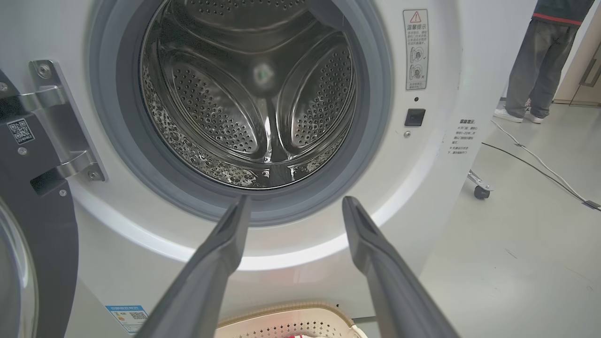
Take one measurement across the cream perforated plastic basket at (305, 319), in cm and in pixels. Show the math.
True size ≈ 20.2 cm
Opposite edges: (225, 319), (351, 319)
Apparent size = 351 − 225 = 126 px
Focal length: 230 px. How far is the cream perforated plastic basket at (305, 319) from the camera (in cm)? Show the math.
Depth = focal length × true size ÷ apparent size = 230 × 20.2 ÷ 126 = 36.9 cm
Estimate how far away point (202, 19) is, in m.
0.456
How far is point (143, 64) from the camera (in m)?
0.280
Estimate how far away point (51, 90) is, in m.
0.207
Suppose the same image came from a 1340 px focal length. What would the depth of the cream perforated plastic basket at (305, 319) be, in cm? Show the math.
Depth = focal length × true size ÷ apparent size = 1340 × 20.2 ÷ 126 = 214.8 cm
